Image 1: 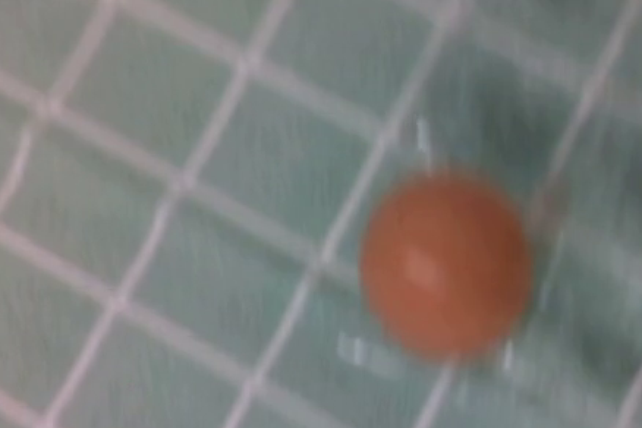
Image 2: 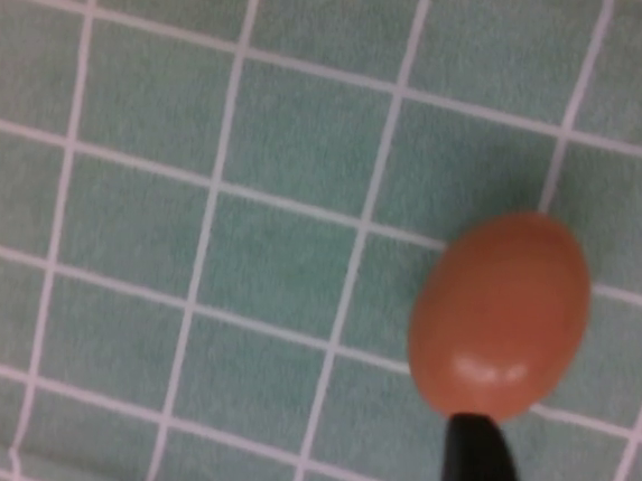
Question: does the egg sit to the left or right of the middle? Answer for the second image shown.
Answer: right

